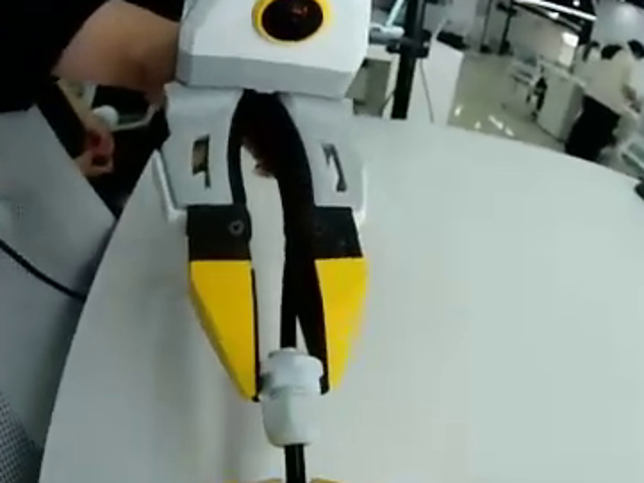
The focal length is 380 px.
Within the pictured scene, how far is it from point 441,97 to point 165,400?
6.348 feet

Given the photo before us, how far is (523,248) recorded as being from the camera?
1.156 feet

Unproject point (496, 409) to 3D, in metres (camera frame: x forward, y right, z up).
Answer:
(0.207, 0.115, -0.102)

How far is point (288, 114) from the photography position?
0.541ft

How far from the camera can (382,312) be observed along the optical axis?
0.854ft

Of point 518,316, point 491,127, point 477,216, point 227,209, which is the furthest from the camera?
point 491,127

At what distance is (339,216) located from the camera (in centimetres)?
15.0

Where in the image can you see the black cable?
(293, 466)

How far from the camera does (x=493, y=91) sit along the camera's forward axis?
3756mm

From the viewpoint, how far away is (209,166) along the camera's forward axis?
0.14 metres

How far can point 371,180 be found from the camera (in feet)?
1.34

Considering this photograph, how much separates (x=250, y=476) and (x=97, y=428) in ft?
0.30

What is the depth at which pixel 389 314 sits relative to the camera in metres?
0.26

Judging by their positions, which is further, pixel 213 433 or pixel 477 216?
pixel 477 216

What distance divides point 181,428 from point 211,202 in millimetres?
126

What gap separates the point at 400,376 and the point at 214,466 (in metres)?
0.12

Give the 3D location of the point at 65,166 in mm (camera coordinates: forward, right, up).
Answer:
(261, -211, 72)
